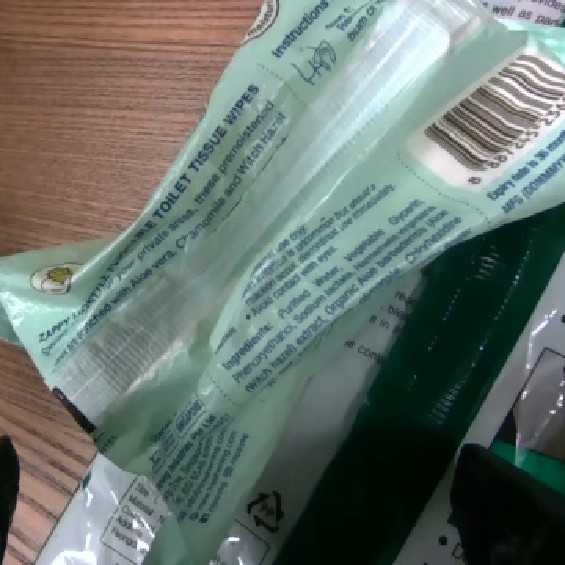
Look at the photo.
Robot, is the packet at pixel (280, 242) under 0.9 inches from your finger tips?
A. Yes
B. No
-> B
